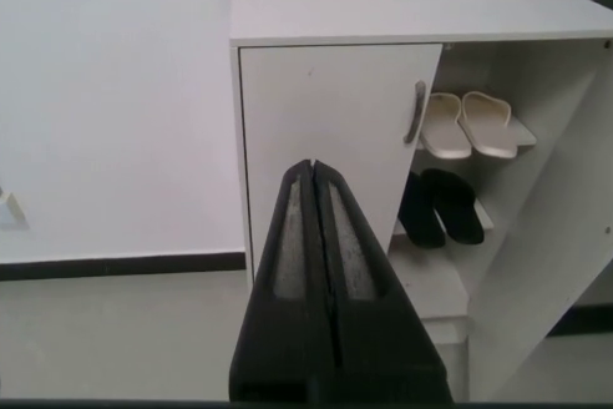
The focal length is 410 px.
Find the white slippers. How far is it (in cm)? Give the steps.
Position in the image: (474, 121)
Edges: (461, 116), (521, 136)
Span in pixels = √((521 − 461)² + (136 − 116)²) = 63 px
True span ≈ 11.1 cm
Distance = focal length × true span ÷ span in pixels = 410 × 11.1 ÷ 63 = 72.2 cm
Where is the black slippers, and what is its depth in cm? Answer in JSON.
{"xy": [439, 206], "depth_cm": 86.4}
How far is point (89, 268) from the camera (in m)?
1.13
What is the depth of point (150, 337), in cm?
104.1
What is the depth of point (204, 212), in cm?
104.1
